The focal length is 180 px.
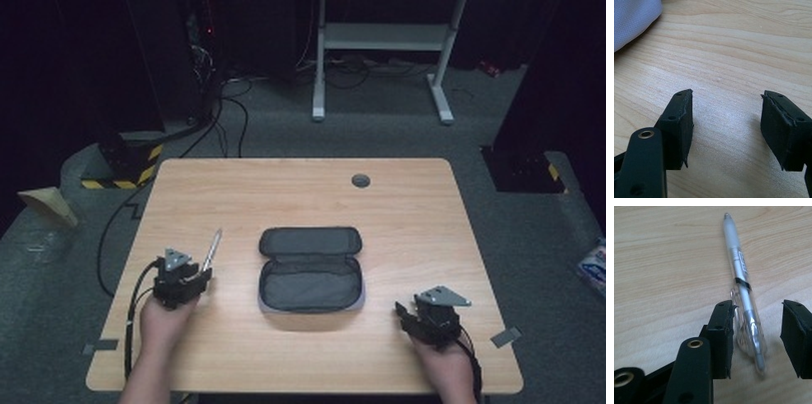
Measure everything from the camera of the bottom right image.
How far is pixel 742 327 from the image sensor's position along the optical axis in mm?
112

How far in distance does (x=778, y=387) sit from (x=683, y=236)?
148mm

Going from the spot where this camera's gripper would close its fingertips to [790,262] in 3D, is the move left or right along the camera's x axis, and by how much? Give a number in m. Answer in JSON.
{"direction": "right", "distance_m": 0.039}

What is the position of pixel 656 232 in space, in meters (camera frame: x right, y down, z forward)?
(-0.052, -0.068, 0.177)

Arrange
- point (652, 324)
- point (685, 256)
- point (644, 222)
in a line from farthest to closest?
point (644, 222)
point (685, 256)
point (652, 324)

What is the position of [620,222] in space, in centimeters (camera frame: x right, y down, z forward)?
(-8.9, -8.0, 18.9)

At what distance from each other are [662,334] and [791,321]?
0.268ft

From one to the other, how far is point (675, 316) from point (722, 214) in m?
0.121

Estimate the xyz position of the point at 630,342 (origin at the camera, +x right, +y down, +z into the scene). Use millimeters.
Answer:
(-51, 24, 121)

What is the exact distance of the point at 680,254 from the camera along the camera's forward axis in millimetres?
159

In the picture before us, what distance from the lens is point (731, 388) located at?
9.9cm

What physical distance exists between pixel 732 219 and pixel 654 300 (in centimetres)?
10.2

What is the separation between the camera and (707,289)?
0.448ft

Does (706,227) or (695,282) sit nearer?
(695,282)

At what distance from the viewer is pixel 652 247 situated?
0.546 feet

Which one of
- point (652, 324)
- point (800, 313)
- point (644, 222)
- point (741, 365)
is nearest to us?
point (800, 313)

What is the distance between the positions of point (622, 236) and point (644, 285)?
67 millimetres

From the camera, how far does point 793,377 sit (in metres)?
0.098

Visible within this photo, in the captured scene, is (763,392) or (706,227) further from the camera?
(706,227)

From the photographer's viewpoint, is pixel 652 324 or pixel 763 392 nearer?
pixel 763 392

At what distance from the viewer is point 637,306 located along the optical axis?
135mm

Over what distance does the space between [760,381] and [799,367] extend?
3.4 cm

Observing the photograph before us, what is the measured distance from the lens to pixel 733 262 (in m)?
0.137

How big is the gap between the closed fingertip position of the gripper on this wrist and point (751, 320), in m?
0.003

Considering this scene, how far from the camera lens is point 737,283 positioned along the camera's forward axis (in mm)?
125

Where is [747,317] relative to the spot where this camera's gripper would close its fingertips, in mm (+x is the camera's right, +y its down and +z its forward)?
(-5, 1, 1)

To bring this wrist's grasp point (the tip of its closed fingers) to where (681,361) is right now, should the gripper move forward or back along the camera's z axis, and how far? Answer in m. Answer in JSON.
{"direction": "back", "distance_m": 0.049}
